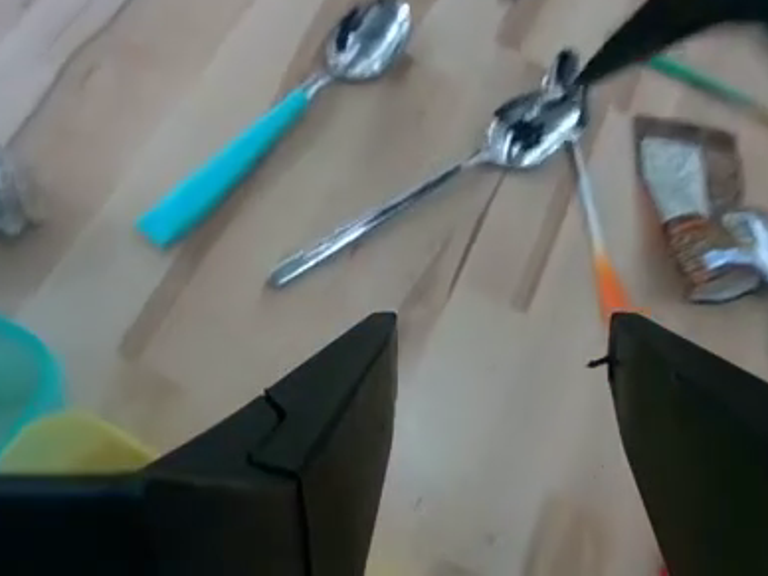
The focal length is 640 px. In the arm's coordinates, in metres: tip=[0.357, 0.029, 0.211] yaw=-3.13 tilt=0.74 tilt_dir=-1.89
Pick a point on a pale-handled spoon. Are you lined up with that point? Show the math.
Pale-handled spoon: at (743, 250)
Where the gripper would land if lowered straight down: (342, 413)
Offset right in the image ≈ 0.222 m
Offset up in the image ≈ 0.092 m
Image right, in the arm's axes = (cos(yaw), sin(yaw)) = (cos(-3.13), sin(-3.13)) = (-1.000, -0.012)
Image up, in the arm's axes = (-sin(yaw), cos(yaw)) = (0.012, -1.000)
Move = offset right * image right + offset up * image up = 0.222 * (-1.000, -0.012) + 0.092 * (0.012, -1.000) = (-0.221, -0.095) m
New position = tip + move = (0.357, 0.029) + (-0.221, -0.095) = (0.136, -0.066) m
Length of the move = sqrt((-0.221)^2 + (-0.095)^2) = 0.241 m
Lined up (within 0.02 m)? 0.241 >= 0.02, so no
